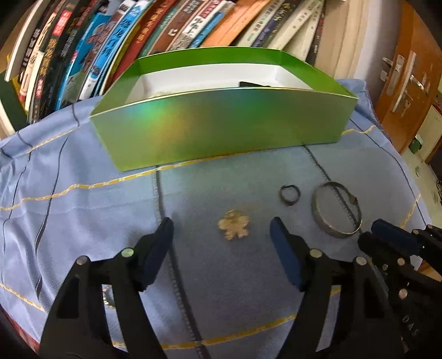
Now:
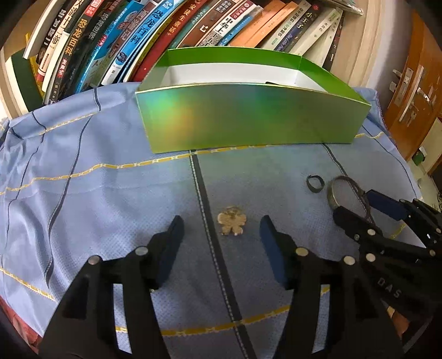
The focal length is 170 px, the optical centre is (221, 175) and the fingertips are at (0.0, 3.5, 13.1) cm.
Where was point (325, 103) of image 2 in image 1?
[308, 101]
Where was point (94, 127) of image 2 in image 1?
[71, 144]
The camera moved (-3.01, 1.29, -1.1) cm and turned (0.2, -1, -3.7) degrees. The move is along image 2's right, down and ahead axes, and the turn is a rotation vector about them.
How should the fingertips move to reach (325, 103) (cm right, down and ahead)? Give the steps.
Same point in image 1: (308, 101)
Lens distortion: too large to triangulate
Depth by eye ≈ 13.9 cm
Right of the camera ≈ 10.6 cm
Down from the camera ≈ -7.4 cm
From the fingertips = (right, down, depth) − fingertips = (10.6, -7.4, 13.9) − (0.0, 3.5, 13.1) = (10.6, -10.9, 0.8) cm
If I closed now, would that point be between the fingertips? no
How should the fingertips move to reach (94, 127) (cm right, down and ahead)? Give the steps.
Same point in image 1: (71, 144)
Lens distortion: too large to triangulate
Depth by eye ≈ 19.6 cm
Right of the camera ≈ -19.1 cm
Down from the camera ≈ -7.3 cm
From the fingertips = (right, down, depth) − fingertips = (-19.1, -7.3, 19.6) − (0.0, 3.5, 13.1) = (-19.1, -10.8, 6.5) cm
If I closed now, would that point be between the fingertips? no
